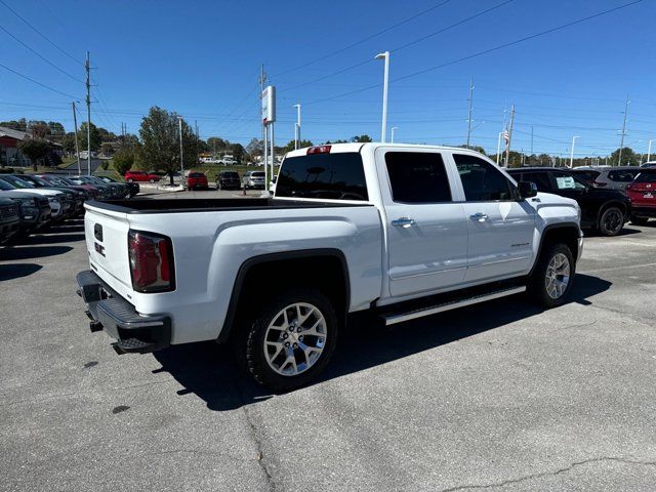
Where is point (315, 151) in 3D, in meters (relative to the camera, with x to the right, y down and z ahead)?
(-0.13, -0.98, 4.76)

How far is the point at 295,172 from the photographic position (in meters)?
5.15

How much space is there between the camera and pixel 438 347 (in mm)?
4539

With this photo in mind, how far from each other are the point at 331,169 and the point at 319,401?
7.28 feet

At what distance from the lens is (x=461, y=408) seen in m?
3.39

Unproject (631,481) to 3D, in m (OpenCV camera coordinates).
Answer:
(1.71, 1.32, 2.59)

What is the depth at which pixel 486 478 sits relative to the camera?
262 cm

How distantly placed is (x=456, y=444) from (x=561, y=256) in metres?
3.79

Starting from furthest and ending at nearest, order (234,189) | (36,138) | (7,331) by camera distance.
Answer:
(36,138), (234,189), (7,331)

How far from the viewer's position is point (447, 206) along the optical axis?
444 cm

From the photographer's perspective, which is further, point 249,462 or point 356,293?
point 356,293

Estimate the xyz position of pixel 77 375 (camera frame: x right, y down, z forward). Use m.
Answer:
(-2.13, 1.10, 3.90)

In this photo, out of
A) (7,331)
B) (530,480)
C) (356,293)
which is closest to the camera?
(530,480)

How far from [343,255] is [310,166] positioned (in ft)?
5.22

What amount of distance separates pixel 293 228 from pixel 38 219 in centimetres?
950

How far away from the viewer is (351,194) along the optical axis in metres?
4.30

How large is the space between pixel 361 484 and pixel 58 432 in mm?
2036

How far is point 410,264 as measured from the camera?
4.12 metres

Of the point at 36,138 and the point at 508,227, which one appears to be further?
the point at 36,138

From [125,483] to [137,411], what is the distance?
82 cm

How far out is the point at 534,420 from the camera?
322 centimetres

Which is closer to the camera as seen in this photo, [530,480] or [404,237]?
[530,480]

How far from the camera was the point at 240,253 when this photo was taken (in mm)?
3152
